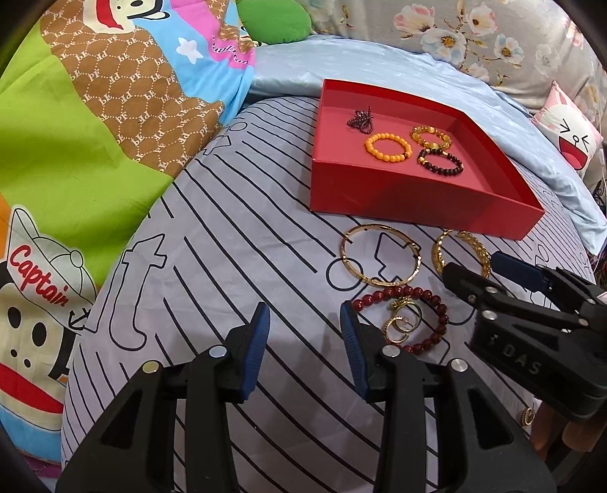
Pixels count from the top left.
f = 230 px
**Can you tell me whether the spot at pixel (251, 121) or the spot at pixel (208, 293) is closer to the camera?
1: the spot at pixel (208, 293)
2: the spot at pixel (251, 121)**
1: the spot at pixel (208, 293)

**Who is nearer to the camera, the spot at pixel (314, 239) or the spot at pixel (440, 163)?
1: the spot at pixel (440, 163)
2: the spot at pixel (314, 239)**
2: the spot at pixel (314, 239)

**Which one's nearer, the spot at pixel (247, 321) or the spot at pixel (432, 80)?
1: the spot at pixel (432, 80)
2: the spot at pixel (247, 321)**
2: the spot at pixel (247, 321)

